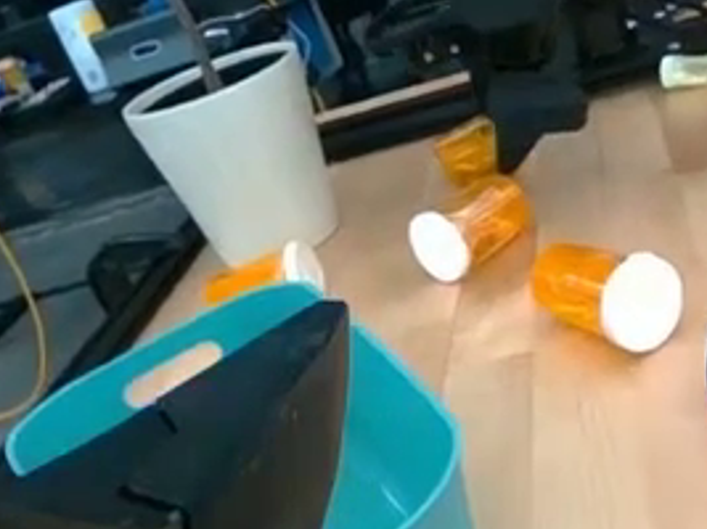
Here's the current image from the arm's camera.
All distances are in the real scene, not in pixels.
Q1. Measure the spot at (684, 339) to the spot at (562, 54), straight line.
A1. 24.3 centimetres

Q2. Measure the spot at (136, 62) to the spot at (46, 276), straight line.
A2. 151.0 centimetres

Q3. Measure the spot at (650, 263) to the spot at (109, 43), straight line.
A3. 188.1 centimetres

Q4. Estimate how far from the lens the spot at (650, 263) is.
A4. 40.6 centimetres

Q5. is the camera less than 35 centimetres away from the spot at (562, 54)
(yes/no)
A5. No

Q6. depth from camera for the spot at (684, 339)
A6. 40.9 centimetres

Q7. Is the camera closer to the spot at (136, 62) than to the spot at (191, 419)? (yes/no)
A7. No

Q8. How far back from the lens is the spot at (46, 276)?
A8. 336.7 centimetres

